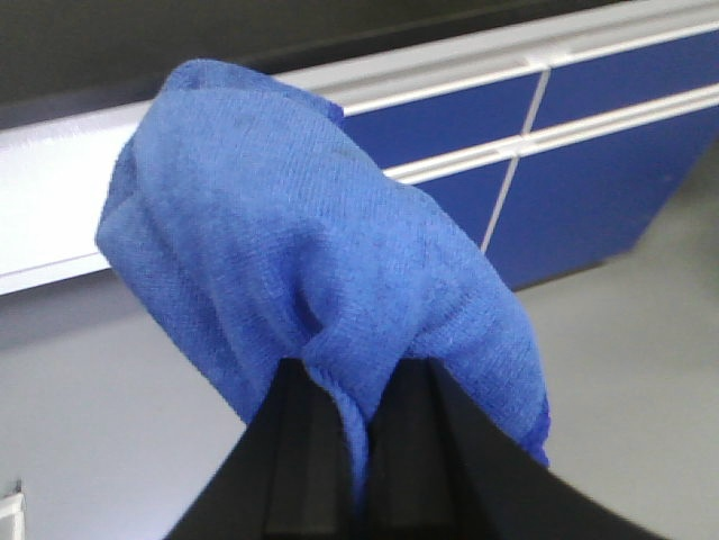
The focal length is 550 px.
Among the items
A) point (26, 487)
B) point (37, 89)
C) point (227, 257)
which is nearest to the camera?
point (227, 257)

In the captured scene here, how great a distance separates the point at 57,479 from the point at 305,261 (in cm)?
115.8

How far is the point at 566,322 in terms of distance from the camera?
48.99 inches

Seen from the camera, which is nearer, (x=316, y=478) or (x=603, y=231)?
(x=316, y=478)

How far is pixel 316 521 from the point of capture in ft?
0.230

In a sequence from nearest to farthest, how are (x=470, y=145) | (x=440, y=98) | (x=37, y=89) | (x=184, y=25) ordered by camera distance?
(x=37, y=89) → (x=184, y=25) → (x=440, y=98) → (x=470, y=145)

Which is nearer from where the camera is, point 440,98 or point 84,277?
point 440,98

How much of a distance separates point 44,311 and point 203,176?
1318mm

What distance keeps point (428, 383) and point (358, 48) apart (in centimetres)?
49.2

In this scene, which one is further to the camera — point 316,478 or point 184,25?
point 184,25

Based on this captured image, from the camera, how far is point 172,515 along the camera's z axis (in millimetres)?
1008

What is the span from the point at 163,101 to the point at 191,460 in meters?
1.059

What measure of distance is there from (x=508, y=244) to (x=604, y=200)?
18.7 centimetres

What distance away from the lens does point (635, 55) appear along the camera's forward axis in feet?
2.384

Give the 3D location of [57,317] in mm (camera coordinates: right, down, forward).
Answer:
(-659, 146, 1232)

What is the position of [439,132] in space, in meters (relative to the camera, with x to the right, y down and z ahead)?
(0.103, -0.151, 0.710)

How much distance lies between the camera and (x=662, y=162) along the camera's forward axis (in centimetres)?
96.9

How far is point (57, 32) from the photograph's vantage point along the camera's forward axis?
524 millimetres

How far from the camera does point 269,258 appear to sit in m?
0.103

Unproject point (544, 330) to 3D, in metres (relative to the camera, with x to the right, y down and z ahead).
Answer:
(0.410, 0.175, 1.236)

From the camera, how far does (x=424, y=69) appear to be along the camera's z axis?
0.618 metres

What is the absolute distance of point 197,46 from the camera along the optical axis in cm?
51.9

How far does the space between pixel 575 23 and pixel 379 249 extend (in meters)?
0.640
